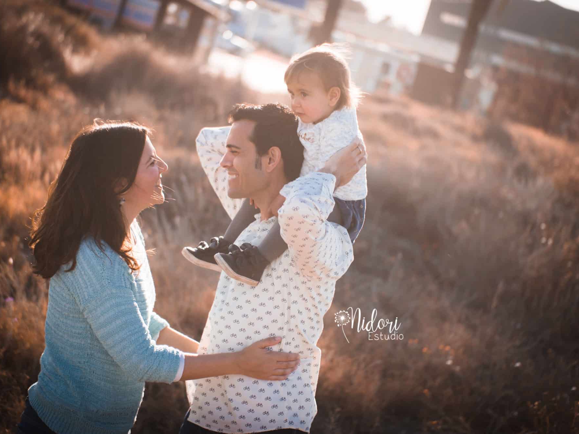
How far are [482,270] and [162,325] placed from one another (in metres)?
4.62

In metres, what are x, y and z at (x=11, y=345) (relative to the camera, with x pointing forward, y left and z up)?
(3.27, 1.78, -0.82)

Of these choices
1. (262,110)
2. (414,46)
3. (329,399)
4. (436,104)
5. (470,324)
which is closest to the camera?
(262,110)

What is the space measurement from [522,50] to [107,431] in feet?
81.4

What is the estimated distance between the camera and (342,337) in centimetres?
425

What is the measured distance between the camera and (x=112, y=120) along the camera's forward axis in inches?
82.6

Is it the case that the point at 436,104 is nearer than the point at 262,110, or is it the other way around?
the point at 262,110

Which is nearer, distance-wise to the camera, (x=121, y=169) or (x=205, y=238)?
(x=121, y=169)

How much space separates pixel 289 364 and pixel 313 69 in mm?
1507

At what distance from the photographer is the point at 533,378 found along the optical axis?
14.1ft

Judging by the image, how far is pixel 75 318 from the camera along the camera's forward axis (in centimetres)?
191

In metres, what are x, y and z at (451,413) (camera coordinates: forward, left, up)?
(3.89, -1.21, -1.48)

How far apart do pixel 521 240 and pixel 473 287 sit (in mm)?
879

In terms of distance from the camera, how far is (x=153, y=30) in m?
19.8

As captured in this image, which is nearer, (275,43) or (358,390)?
(358,390)

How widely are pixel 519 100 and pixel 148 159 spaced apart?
20644 mm

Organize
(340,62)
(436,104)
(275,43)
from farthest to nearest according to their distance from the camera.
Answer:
(275,43), (436,104), (340,62)

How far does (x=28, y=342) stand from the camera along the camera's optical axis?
3.25 metres

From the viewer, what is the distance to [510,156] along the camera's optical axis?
11541mm

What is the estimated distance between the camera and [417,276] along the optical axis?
6050 millimetres

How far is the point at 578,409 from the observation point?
3588 millimetres

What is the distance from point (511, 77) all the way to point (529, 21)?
34.4 meters

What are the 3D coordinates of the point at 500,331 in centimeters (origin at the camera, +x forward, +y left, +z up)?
(512, -208, -113)
